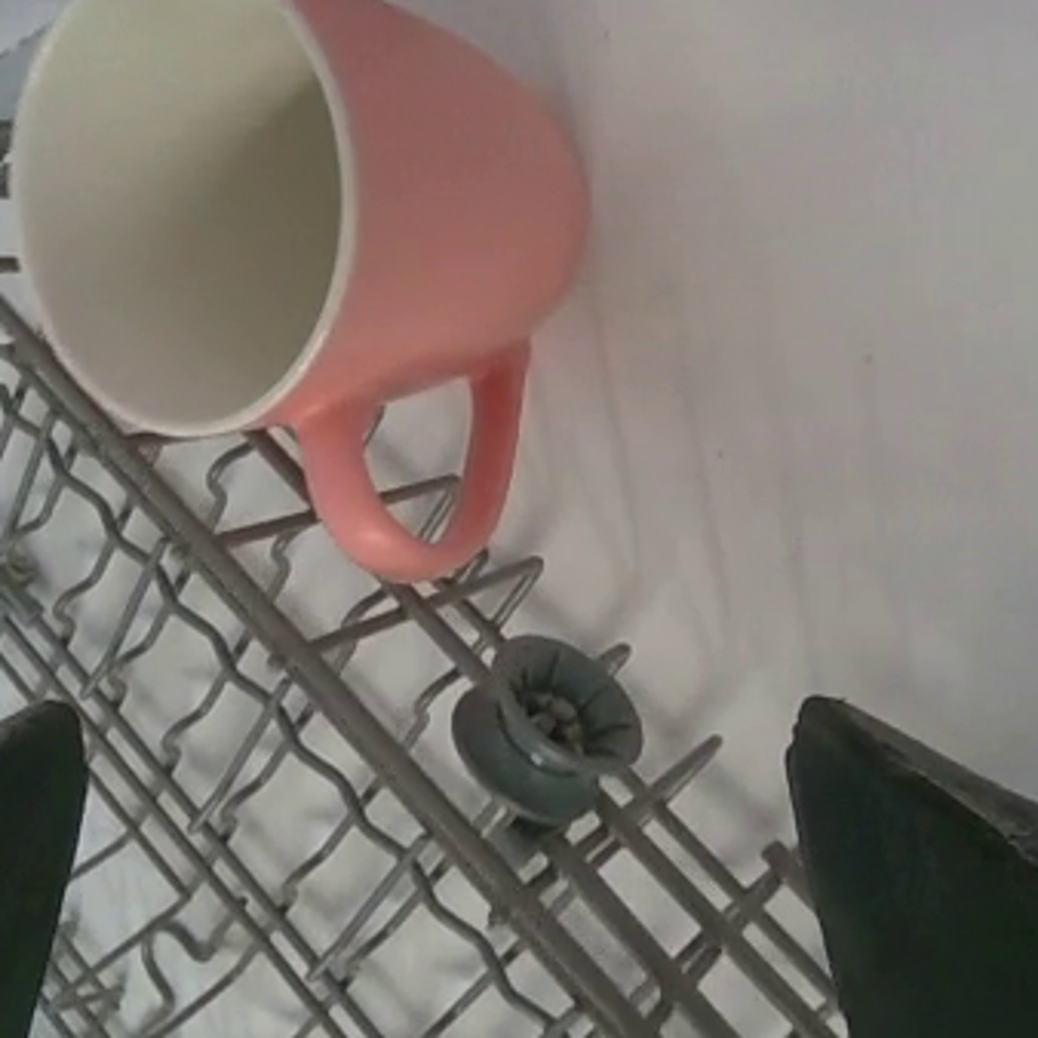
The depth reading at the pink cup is 0.252 m.
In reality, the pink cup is 0.110 m wide.
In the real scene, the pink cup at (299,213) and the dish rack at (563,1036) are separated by 0.217 m, point to point.
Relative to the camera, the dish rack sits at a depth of 0.316 m.
